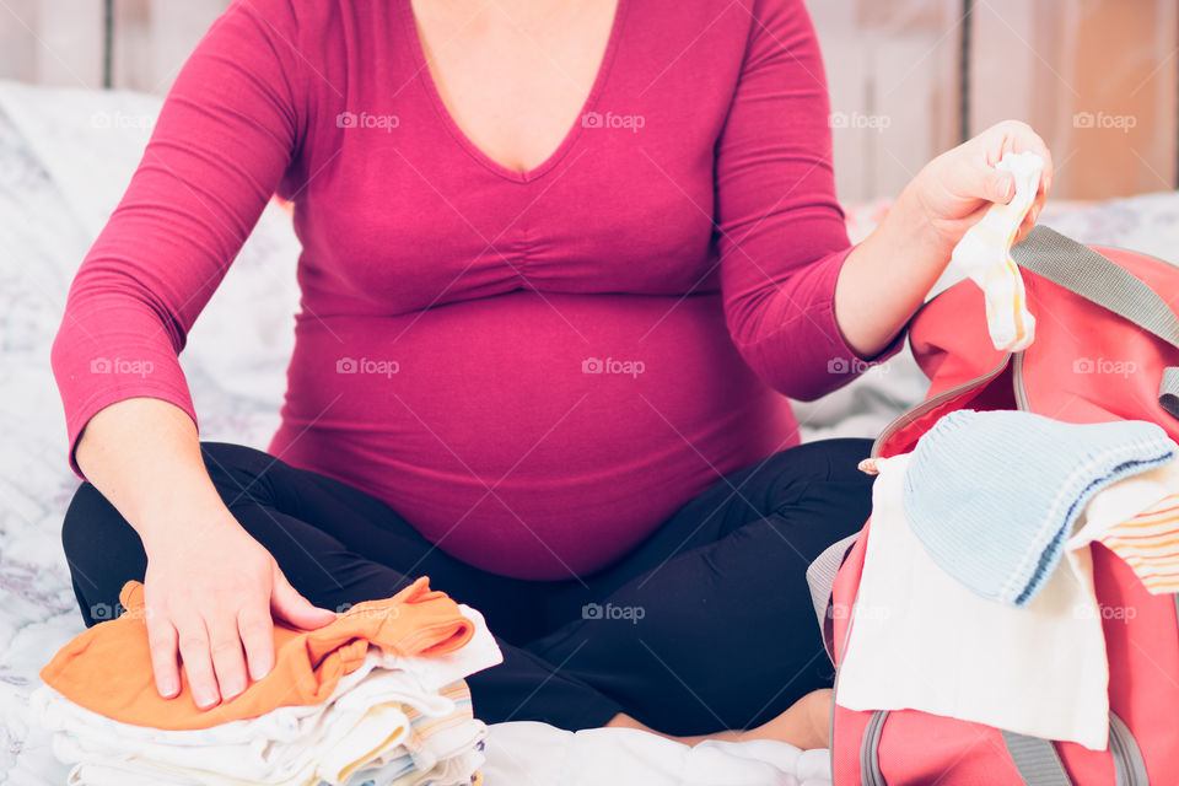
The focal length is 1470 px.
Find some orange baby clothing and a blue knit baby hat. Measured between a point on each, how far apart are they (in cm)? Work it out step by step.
Orange baby clothing: at (295, 668), depth ~ 87.2 cm
Blue knit baby hat: at (1015, 490), depth ~ 82.7 cm
Offset across the image ~ 42.7 cm
Depth offset = 87.2 - 82.7 = 4.5 cm
Distance = sqrt(offset across the image**2 + depth offset**2) = sqrt(42.7**2 + 4.5**2) = 42.9 cm
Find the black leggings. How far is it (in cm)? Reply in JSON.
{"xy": [559, 636], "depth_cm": 115.8}
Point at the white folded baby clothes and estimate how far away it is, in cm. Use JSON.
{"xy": [973, 638], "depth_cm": 87.1}
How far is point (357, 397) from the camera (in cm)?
123.7
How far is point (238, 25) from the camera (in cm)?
120.5
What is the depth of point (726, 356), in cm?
129.1
